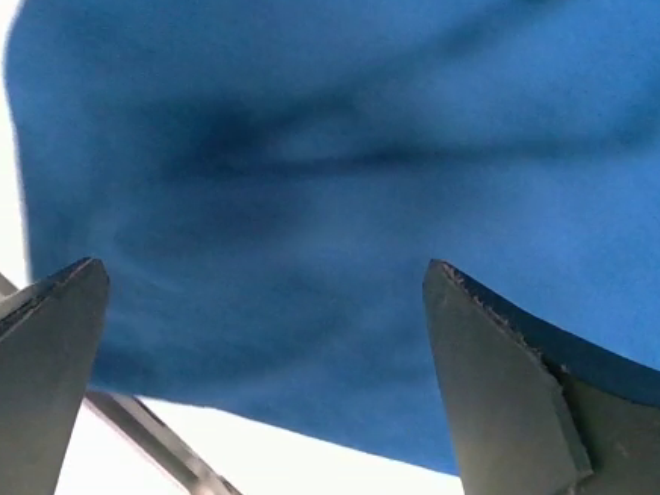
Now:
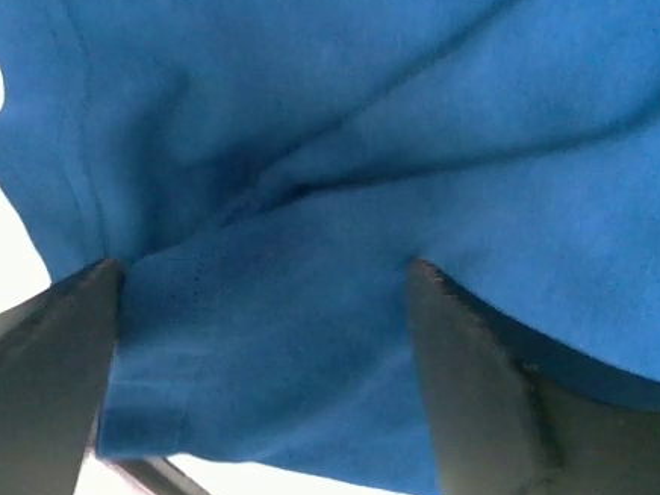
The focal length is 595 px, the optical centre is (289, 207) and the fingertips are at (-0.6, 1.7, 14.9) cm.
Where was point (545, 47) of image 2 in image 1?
[546, 56]
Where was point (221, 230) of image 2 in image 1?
[212, 188]
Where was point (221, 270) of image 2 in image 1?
[212, 227]
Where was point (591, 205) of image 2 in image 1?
[574, 209]
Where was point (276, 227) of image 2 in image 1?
[266, 192]
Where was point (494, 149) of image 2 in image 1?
[486, 146]
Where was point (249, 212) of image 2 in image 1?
[239, 171]
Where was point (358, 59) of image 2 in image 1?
[362, 42]
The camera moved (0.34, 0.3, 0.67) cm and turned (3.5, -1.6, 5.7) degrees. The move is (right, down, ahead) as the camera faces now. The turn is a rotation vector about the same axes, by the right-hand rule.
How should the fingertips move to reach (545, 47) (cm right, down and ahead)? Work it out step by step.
Match in image 1: (546, 56)
Lens distortion: small
Without the rotation = (546, 56) rotated by (-3.5, 1.6, -5.7) degrees = (547, 67)
Shift in y = 67 - 47 = 20 px
Pixels from centre = 67 - 207 = -140 px
Depth = (focal length × move down - pixels from centre × move ahead) / shift = (595 × 0.3 - (-140) × 0.67) / 20 = (178.5 - (-93.8)) / 20 = 272.3 / 20 = 13.6 cm
Right of the camera = (x - centre x) × depth / focal length = (545 - 289) × 13.6 / 595 = 5.9 cm
Down from the camera = (y - centre y) × depth / focal length = (47 - 207) × 13.6 / 595 = -3.7 cm
Offset = (right, down, depth) - fingertips = (5.9, -3.7, 13.6) - (-0.6, 1.7, 14.9) = (6.5, -5.4, -1.3) cm
Would the fingertips close on that exact spot? no
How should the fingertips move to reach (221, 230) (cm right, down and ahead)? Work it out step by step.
Match in image 1: (212, 188)
Lens distortion: small
Without the rotation = (212, 188) rotated by (-3.5, 1.6, -5.7) degrees = (229, 231)
Shift in x = 229 - 221 = 8 px, too small to triangulate
Depth by eye ≈ 15.5 cm
Right of the camera = (x - centre x) × depth / focal length = (221 - 289) × 15.5 / 595 = -1.8 cm
Down from the camera = (y - centre y) × depth / focal length = (230 - 207) × 15.5 / 595 = 0.6 cm
Offset = (right, down, depth) - fingertips = (-1.8, 0.6, 15.5) - (-0.6, 1.7, 14.9) = (-1.2, -1.1, 0.6) cm
Would the fingertips close on that exact spot? maybe
